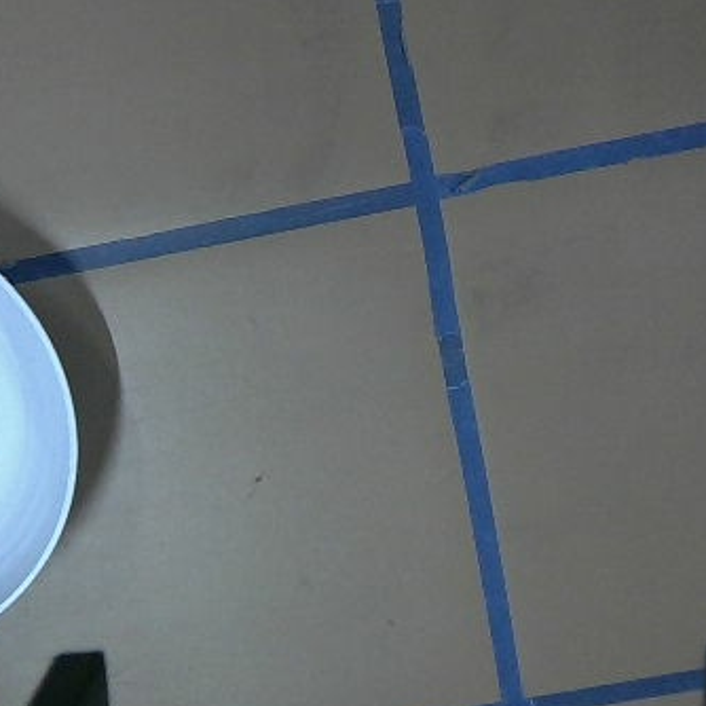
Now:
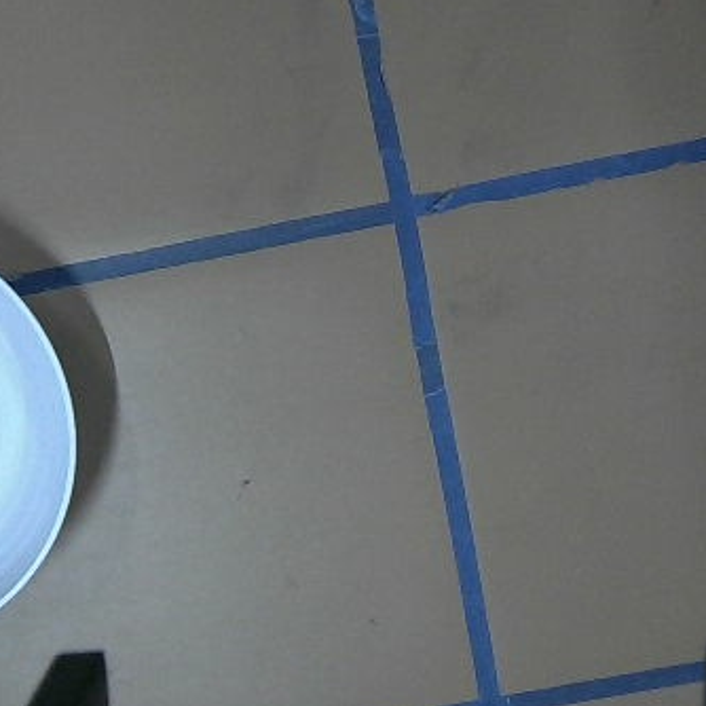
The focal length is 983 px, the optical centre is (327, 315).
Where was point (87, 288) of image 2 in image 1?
[88, 275]
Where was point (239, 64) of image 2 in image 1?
[248, 33]
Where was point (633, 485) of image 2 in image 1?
[667, 482]
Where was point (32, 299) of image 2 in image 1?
[29, 287]
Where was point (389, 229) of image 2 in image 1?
[410, 212]
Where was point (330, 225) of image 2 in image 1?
[347, 208]
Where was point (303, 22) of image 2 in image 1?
out of view
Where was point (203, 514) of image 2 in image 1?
[213, 513]
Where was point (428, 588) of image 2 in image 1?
[449, 589]
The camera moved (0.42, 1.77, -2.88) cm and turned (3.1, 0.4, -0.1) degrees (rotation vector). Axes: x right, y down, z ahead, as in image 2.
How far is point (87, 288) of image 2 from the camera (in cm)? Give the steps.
Same point in image 1: (88, 275)
Lens distortion: small
Without the rotation = (88, 275) rotated by (-3.1, -0.4, 0.1) degrees = (81, 328)
Shift in y = 328 - 288 = 40 px
Pixels from centre = 328 - 315 = 13 px
Depth = (focal length · move down - pixels from centre · move ahead) / shift = (983 · 1.77 - 13 · (-2.88)) / 40 = (1739.91 - (-37.44)) / 40 = 1777.35 / 40 = 44.4 cm
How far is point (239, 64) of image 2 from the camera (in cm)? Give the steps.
Same point in image 1: (248, 33)
Lens distortion: small
Without the rotation = (248, 33) rotated by (-3.1, -0.4, 0.1) degrees = (243, 89)
Shift in y = 89 - 64 = 25 px
Pixels from centre = 89 - 315 = -226 px
Depth = (focal length · move down - pixels from centre · move ahead) / shift = (983 · 1.77 - (-226) · (-2.88)) / 25 = (1739.91 - 650.88) / 25 = 1089.03 / 25 = 43.6 cm
